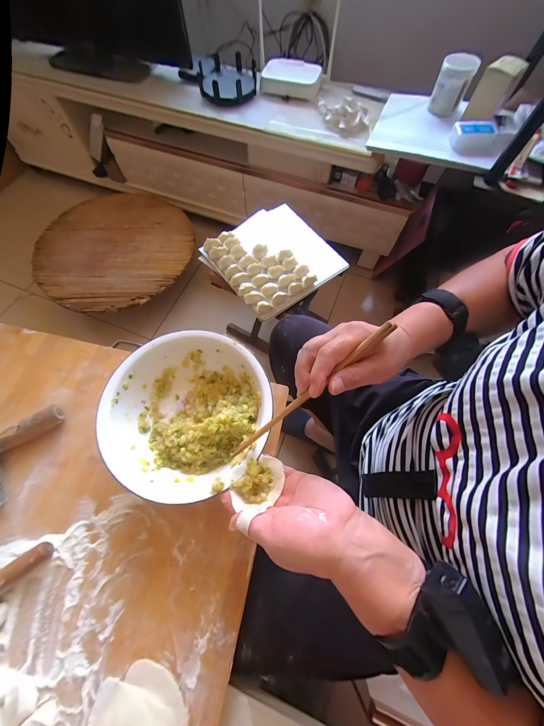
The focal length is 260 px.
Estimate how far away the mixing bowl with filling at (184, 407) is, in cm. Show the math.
Edge pixels: (96, 413), (273, 413)
Real span ≈ 25.5 cm
Span in pixels = 273 - 96 = 177 px
Depth = focal length * real span / span in pixels = 260 * 25.5 / 177 = 37.5 cm
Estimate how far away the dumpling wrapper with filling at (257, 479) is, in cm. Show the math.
Edge pixels: (262, 454), (262, 512)
Real span ≈ 6.8 cm
Span in pixels = 512 - 454 = 58 px
Depth = focal length * real span / span in pixels = 260 * 6.8 / 58 = 30.5 cm
